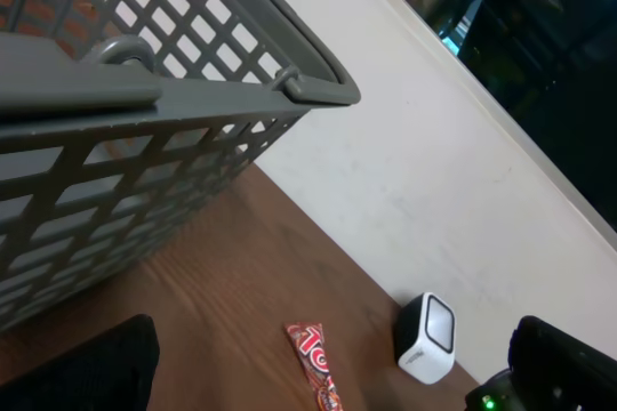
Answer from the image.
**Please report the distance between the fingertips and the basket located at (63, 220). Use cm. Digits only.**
12.4

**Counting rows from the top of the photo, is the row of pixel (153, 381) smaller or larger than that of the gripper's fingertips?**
larger

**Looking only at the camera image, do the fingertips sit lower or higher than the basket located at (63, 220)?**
lower

